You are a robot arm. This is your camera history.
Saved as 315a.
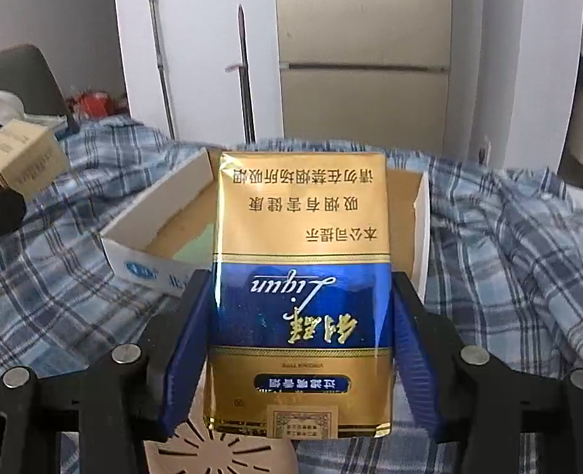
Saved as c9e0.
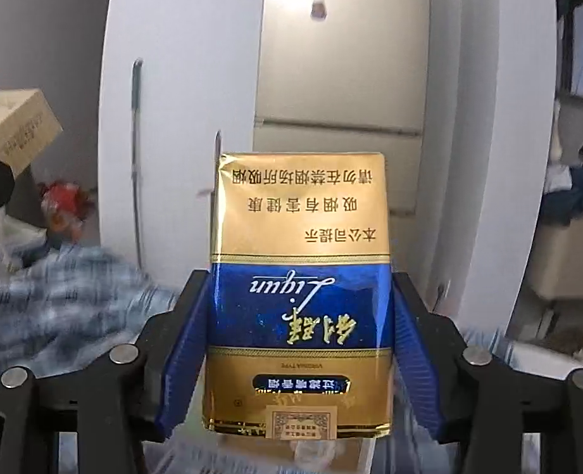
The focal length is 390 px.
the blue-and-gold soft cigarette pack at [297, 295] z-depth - 10.9 cm
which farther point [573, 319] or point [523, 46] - point [573, 319]
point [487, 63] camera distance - 116.9 cm
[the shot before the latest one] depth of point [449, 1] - 89.0 cm
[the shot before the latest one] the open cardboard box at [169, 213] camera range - 37.2 cm
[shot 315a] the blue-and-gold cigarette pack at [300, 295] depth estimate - 10.9 cm
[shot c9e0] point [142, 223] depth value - 187.9 cm
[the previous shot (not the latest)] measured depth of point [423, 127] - 112.7 cm
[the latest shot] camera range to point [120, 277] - 56.1 cm
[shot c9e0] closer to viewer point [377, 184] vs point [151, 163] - point [377, 184]
